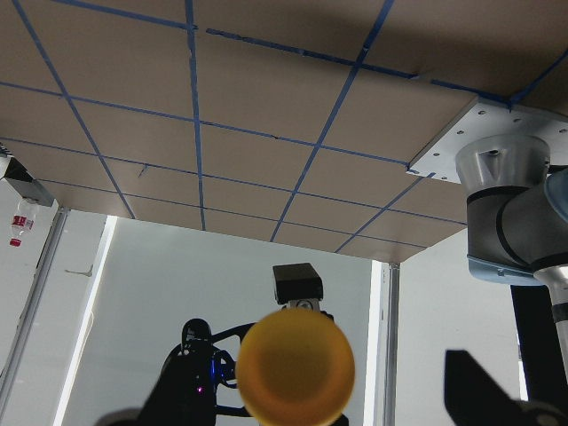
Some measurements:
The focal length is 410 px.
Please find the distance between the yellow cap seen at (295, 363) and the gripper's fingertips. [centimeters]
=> 0.8cm.
